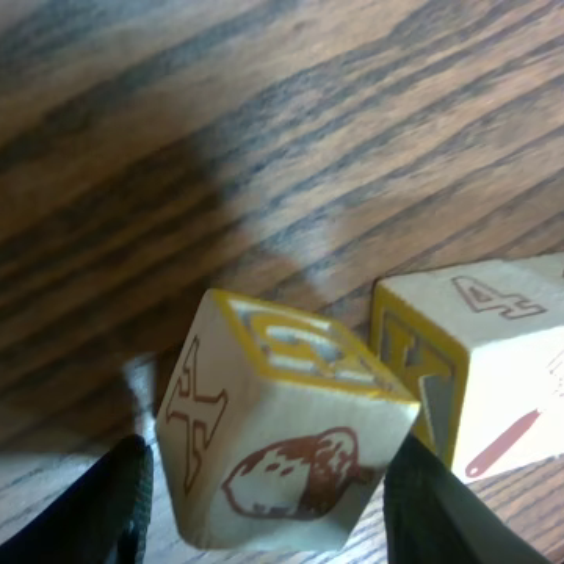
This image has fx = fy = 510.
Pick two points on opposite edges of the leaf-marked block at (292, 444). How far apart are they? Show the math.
True span ≈ 3.8 cm
Edges: (166, 394), (378, 479)
Apparent span = √((378 - 166)² + (479 - 394)²) = 228 px
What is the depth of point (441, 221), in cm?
10.2
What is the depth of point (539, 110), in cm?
9.9
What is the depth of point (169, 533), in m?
0.112
